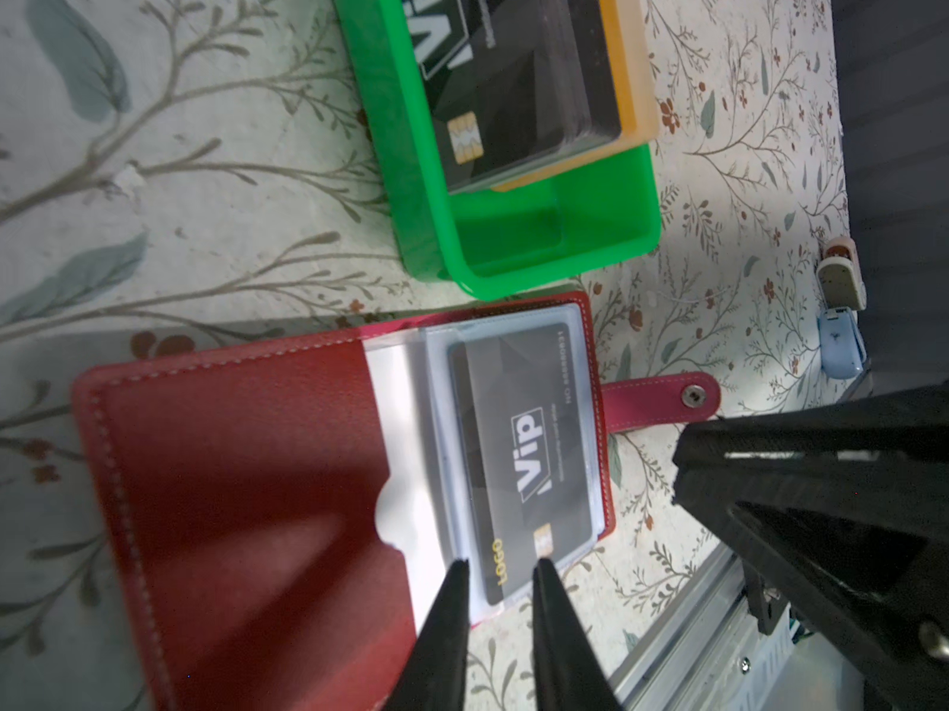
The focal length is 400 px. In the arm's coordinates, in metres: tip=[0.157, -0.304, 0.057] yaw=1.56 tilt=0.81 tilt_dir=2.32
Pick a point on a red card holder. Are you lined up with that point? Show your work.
Red card holder: pixel (236, 448)
Going straight down, the gripper lands at: (422, 538)
Error right in the picture ≈ -0.049 m
Error up in the picture ≈ 0.031 m
Picture right, in the arm's axes = (cos(yaw), sin(yaw)) = (cos(1.56), sin(1.56)) = (0.011, 1.000)
Picture up, in the arm's axes = (-sin(yaw), cos(yaw)) = (-1.000, 0.011)
Move = error right × picture right + error up × picture up = -0.049 × (0.011, 1.000) + 0.031 × (-1.000, 0.011) = (-0.032, -0.049) m
Goal = tip + move = (0.157, -0.304) + (-0.032, -0.049) = (0.125, -0.353) m
Distance to move = √((-0.032)² + (-0.049)²) = 0.059 m
Lined up (within 0.02 m)? 0.059 ≥ 0.02, so no
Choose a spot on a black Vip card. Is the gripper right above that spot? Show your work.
Black Vip card: pixel (513, 374)
Going straight down, the gripper lands at: (422, 538)
Error right in the picture ≈ 0.032 m
Error up in the picture ≈ 0.047 m
Picture right, in the arm's axes = (cos(yaw), sin(yaw)) = (cos(1.56), sin(1.56)) = (0.011, 1.000)
Picture up, in the arm's axes = (-sin(yaw), cos(yaw)) = (-1.000, 0.011)
Move = error right × picture right + error up × picture up = 0.032 × (0.011, 1.000) + 0.047 × (-1.000, 0.011) = (-0.047, 0.033) m
Goal = tip + move = (0.157, -0.304) + (-0.047, 0.033) = (0.110, -0.271) m
Distance to move = √((-0.047)² + 0.033²) = 0.057 m
Lined up (within 0.02 m)? 0.057 ≥ 0.02, so no
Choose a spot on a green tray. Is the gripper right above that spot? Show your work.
Green tray: pixel (505, 243)
Going straight down, the gripper lands at: (422, 538)
Error right in the picture ≈ 0.036 m
Error up in the picture ≈ 0.094 m
Picture right, in the arm's axes = (cos(yaw), sin(yaw)) = (cos(1.56), sin(1.56)) = (0.011, 1.000)
Picture up, in the arm's axes = (-sin(yaw), cos(yaw)) = (-1.000, 0.011)
Move = error right × picture right + error up × picture up = 0.036 × (0.011, 1.000) + 0.094 × (-1.000, 0.011) = (-0.094, 0.037) m
Goal = tip + move = (0.157, -0.304) + (-0.094, 0.037) = (0.063, -0.267) m
Distance to move = √((-0.094)² + 0.037²) = 0.101 m
Lined up (within 0.02 m)? 0.101 ≥ 0.02, so no
